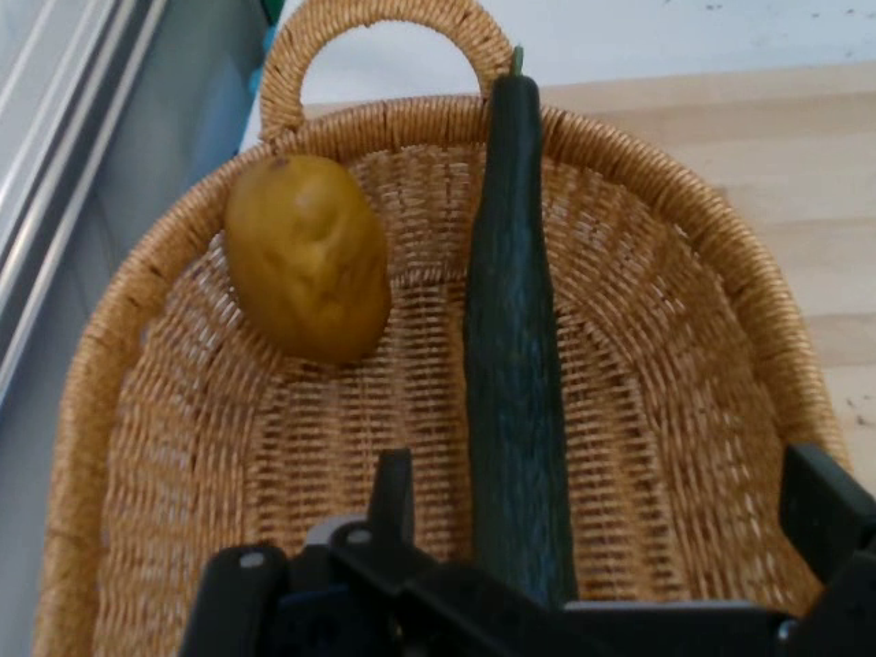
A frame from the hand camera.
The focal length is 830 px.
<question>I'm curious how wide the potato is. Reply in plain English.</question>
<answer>Just about 6.3 cm.</answer>
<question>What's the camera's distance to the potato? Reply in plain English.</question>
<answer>About 30.7 cm.</answer>
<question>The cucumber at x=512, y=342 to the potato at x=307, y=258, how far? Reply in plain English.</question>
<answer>My estimate is 8.2 cm.</answer>
